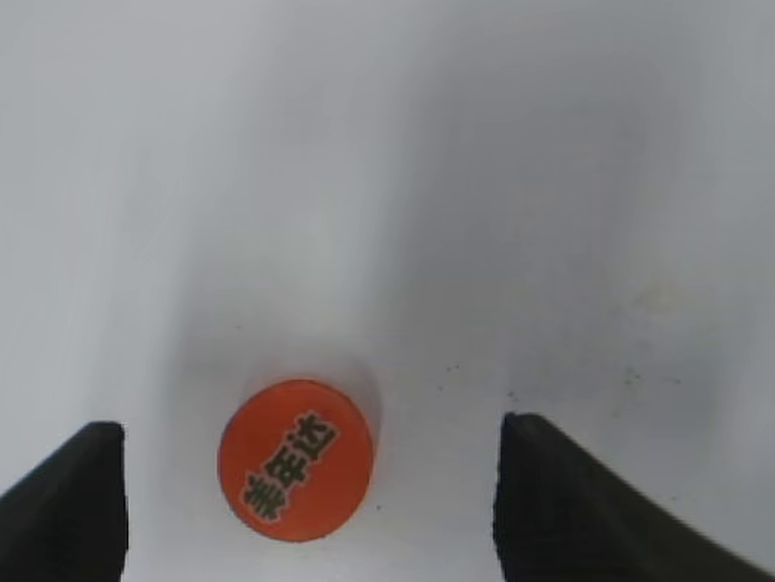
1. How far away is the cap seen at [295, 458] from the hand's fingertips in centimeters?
1.9 cm
